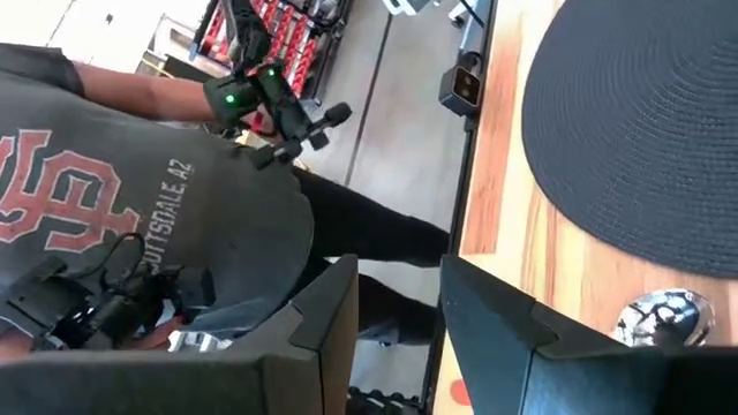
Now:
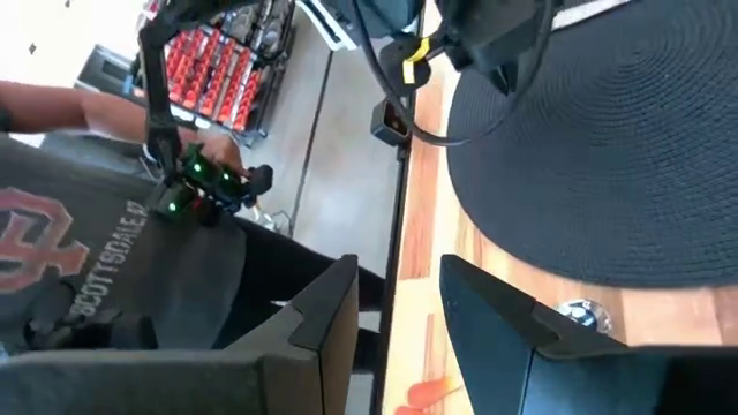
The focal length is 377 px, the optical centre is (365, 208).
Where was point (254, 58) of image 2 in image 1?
[311, 25]
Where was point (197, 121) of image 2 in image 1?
hidden
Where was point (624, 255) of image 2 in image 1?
[736, 244]
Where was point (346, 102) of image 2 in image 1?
[403, 70]
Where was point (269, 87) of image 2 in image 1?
[325, 55]
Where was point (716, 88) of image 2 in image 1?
out of view
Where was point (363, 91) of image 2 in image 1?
[421, 60]
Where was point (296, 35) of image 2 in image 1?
[354, 2]
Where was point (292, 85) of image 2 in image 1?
[348, 53]
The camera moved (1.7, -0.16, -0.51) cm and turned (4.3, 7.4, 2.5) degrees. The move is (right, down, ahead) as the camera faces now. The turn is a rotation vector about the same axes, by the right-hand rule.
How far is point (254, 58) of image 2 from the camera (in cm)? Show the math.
In image 1: (311, 25)
Lens distortion: small
Without the rotation = (311, 25) rotated by (-4.3, -7.4, -2.5) degrees = (255, 58)
Disparity in x = 255 - 254 = 1 px, too small to triangulate
Depth by eye ~ 344.8 cm
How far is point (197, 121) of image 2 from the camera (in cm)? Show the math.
In image 1: hidden, so can't triangulate
Depth by eye ~ 329.8 cm
